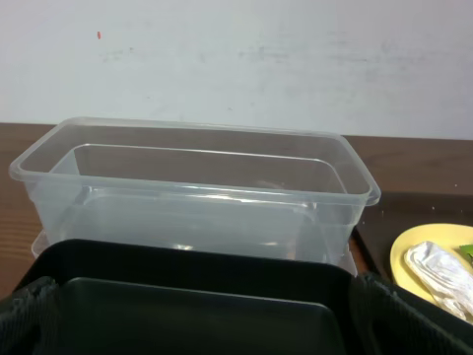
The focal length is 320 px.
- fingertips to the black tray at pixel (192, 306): Left 1 cm, down 15 cm, forward 13 cm.
